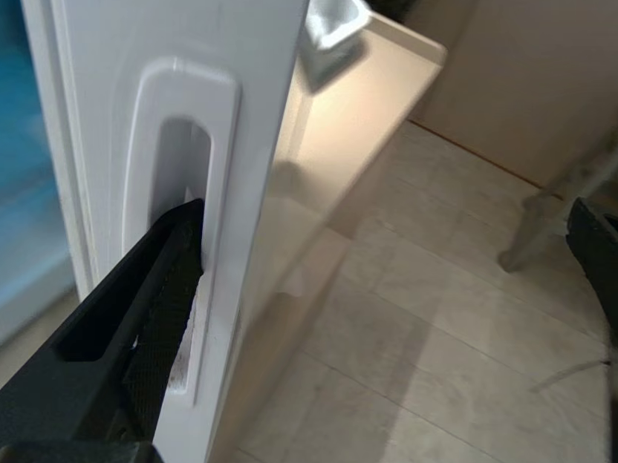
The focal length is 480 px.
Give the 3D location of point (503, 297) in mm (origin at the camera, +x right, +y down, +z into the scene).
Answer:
(760, 258, 1842)

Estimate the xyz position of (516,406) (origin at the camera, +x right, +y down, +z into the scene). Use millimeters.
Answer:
(668, 563, 1511)

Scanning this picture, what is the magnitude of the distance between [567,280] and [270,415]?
1.418 m

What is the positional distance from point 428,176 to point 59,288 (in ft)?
6.592

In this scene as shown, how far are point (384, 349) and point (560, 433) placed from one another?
24.34 inches

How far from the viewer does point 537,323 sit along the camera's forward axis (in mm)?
1789

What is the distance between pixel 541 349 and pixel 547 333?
9.4 cm

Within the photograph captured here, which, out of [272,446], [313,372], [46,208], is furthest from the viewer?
[313,372]

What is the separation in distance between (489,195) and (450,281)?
2.105ft

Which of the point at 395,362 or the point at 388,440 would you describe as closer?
the point at 388,440

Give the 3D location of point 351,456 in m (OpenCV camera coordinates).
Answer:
(0.115, 0.598, 1.281)

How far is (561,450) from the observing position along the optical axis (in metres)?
1.440

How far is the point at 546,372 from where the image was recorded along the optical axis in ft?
5.371

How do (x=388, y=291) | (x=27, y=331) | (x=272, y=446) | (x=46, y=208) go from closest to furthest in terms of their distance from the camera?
(x=27, y=331) < (x=46, y=208) < (x=272, y=446) < (x=388, y=291)

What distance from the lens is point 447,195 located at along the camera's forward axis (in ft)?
7.082

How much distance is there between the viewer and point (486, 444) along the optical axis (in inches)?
54.90

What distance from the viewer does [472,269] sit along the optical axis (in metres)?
1.903

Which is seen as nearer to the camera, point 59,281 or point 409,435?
point 59,281

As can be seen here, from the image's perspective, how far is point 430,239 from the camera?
196.2 centimetres

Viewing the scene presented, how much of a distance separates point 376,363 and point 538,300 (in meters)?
0.811

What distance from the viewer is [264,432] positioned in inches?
50.02

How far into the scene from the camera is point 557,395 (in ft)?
5.177
